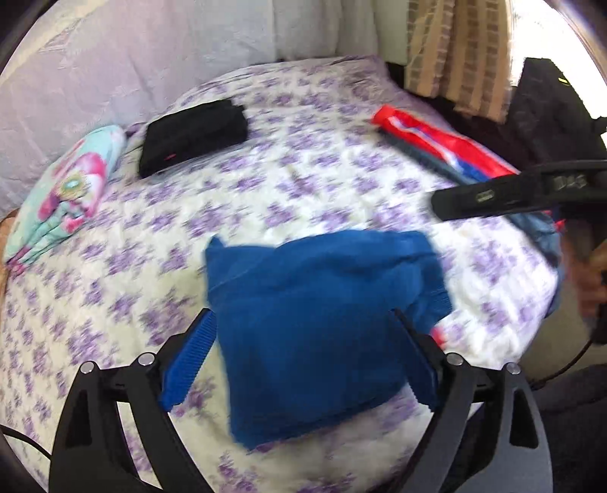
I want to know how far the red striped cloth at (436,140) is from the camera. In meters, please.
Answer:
0.419 meters
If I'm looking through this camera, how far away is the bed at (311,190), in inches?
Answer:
14.4 inches
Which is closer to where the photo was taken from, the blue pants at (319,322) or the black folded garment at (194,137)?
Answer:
the blue pants
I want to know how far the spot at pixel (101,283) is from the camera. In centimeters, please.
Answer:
26.2 centimeters
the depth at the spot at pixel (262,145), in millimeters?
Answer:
481 millimeters
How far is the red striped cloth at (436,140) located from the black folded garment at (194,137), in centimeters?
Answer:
53.1 centimeters
